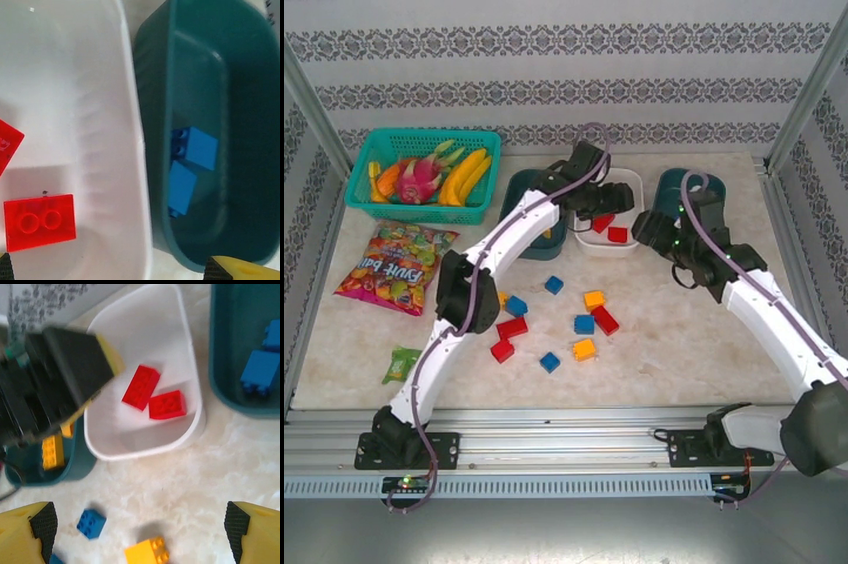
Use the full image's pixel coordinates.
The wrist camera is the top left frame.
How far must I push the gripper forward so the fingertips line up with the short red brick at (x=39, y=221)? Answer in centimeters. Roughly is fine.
around 8 centimeters
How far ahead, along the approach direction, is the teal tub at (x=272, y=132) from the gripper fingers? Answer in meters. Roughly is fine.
around 0.21 meters
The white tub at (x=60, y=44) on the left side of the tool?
yes
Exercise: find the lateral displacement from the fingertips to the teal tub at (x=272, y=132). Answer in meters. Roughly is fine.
right 0.17 meters
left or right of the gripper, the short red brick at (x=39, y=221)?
left
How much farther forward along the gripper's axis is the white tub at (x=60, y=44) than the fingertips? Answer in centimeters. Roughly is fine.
around 18 centimeters
